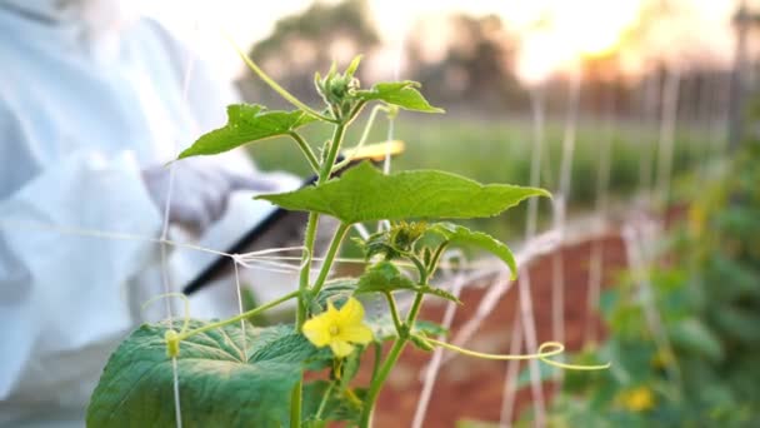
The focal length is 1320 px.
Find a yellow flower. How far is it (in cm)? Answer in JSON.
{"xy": [339, 328], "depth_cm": 72.8}
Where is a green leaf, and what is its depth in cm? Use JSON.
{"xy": [404, 197], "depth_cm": 72.6}
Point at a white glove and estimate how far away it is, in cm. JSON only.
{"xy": [200, 190], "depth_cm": 131.2}
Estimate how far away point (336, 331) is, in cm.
72.7
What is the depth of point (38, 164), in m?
1.332
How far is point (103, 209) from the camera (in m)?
1.304
